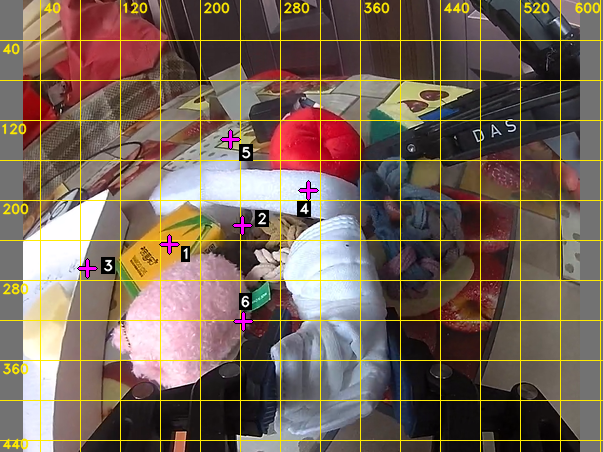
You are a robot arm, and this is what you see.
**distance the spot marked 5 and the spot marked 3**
24.0 centimetres

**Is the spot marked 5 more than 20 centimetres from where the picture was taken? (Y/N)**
Y

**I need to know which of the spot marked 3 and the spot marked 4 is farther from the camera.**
the spot marked 3

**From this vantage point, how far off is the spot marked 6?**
13.4 centimetres

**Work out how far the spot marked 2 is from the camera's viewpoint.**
18.6 centimetres

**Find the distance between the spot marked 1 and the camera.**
17.4 centimetres

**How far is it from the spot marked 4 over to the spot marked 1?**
9.9 centimetres

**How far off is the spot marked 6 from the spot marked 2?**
7.0 centimetres

